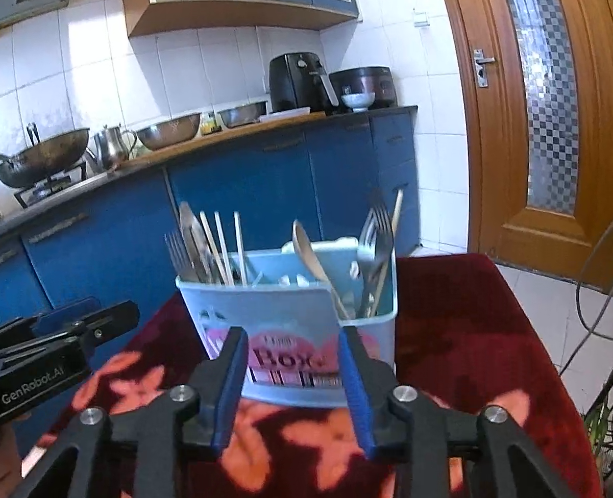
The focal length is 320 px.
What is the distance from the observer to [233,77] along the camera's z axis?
1264mm

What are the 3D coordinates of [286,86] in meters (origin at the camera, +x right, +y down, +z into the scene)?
(-0.075, -0.670, 1.167)

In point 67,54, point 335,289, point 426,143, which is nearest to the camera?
point 335,289

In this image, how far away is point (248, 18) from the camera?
111.5cm

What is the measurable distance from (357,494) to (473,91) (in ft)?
4.994

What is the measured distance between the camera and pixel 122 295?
2.147 feet

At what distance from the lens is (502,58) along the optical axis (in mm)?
985

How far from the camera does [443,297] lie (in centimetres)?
40.8

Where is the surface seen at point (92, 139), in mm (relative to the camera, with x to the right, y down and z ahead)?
(-778, -409, 900)

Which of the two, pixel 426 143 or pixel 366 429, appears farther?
pixel 426 143

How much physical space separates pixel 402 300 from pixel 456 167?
49.77 inches

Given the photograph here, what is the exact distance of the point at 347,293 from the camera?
0.966 ft

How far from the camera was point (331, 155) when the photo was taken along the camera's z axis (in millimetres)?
1072

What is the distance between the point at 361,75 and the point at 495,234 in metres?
1.012

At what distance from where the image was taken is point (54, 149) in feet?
1.873

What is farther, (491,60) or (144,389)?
(491,60)

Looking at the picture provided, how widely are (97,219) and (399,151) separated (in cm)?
128.6

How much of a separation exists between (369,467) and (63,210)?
2.304 feet

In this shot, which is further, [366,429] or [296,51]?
[296,51]

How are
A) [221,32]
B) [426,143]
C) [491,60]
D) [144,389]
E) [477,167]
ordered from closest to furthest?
[144,389]
[491,60]
[221,32]
[477,167]
[426,143]

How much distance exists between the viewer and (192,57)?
110.1cm

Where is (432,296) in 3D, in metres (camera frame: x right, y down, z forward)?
(0.180, 0.066, 0.417)

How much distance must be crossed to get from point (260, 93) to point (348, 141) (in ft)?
1.915
